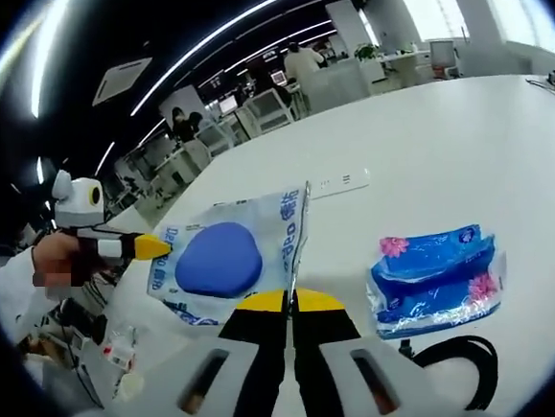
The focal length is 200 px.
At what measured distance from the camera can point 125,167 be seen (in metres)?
4.264

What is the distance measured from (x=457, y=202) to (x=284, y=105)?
2446 mm

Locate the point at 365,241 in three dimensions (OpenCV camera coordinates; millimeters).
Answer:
(108, 41, 232)

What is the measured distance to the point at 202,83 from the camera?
2969mm

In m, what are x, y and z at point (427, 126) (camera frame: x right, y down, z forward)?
(0.342, -0.186, 0.342)

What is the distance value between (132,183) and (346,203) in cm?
579.6

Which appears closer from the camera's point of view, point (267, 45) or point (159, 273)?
point (159, 273)

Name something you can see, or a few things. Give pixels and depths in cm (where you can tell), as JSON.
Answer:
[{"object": "coiled black cable", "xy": [459, 352]}, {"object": "blue tissue pack", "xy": [435, 280], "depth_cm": 13.0}]

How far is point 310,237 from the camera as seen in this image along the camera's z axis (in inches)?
11.24

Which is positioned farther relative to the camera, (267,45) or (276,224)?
(267,45)

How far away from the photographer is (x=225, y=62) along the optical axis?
427.6 centimetres

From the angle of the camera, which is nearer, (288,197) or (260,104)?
(288,197)

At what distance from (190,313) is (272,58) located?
3455 millimetres

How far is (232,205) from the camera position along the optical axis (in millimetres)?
207

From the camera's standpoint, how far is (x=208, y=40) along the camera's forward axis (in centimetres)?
284.6

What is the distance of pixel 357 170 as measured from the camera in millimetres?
351

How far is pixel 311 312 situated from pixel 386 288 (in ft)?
0.369

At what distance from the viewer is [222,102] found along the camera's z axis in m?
3.235
